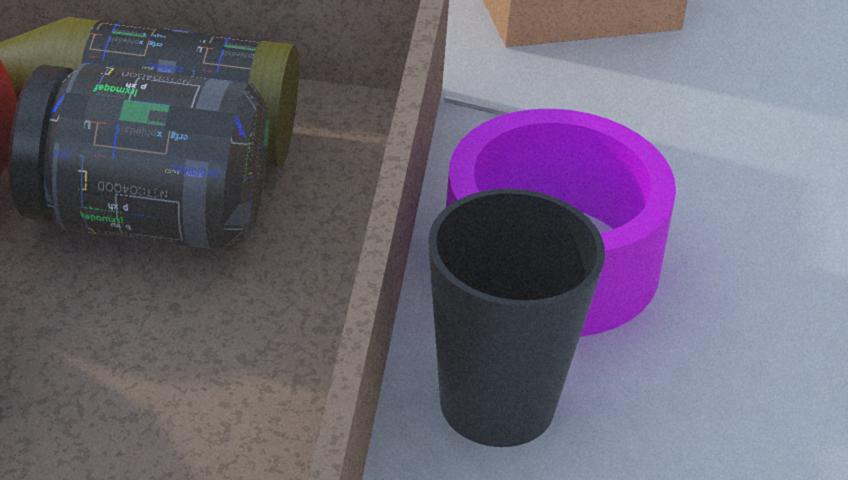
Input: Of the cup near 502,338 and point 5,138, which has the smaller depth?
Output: cup near 502,338
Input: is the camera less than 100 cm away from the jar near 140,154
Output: Yes
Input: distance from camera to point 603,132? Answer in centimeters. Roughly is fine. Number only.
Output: 79
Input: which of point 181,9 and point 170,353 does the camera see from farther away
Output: point 181,9
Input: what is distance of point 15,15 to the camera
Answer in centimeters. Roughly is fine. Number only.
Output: 88
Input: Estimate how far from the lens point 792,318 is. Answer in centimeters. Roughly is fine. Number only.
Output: 78
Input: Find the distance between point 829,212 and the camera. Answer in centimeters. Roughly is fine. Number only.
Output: 83
